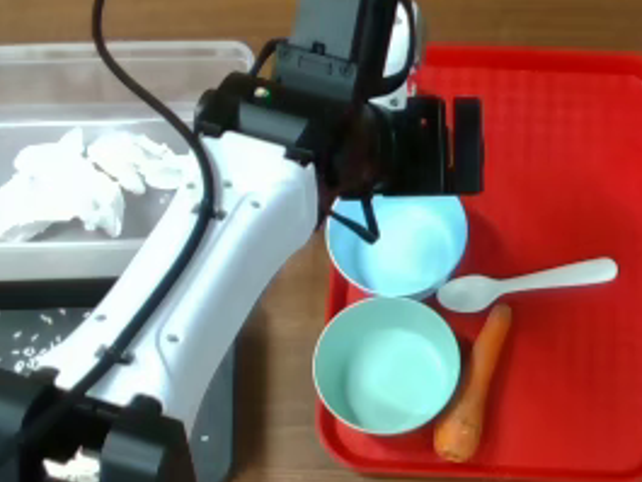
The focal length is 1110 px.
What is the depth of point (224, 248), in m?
0.526
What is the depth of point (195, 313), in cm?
50.2
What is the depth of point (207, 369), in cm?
52.4
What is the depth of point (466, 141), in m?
0.764
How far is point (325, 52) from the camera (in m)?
0.634
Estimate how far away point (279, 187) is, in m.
0.556
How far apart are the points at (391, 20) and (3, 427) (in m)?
0.346
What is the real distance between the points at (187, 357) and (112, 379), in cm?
3.5
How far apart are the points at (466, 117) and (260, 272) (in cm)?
26.4
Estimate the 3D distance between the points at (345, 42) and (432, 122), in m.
0.127
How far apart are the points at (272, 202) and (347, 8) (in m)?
0.147
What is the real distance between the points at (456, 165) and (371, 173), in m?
0.079
